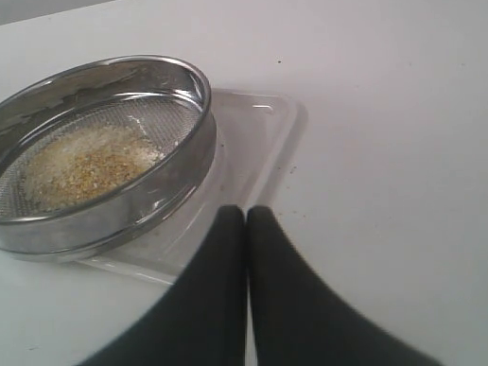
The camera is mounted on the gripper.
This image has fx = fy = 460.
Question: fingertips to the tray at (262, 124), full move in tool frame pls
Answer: right 2.5 cm; down 7.6 cm; forward 28.6 cm

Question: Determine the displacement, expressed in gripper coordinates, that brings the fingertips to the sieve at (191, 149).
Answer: left 3.2 cm; down 6.8 cm; forward 21.4 cm

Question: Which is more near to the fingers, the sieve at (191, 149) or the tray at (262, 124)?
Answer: the sieve

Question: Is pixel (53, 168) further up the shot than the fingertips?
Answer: yes

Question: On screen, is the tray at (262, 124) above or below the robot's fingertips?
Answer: above

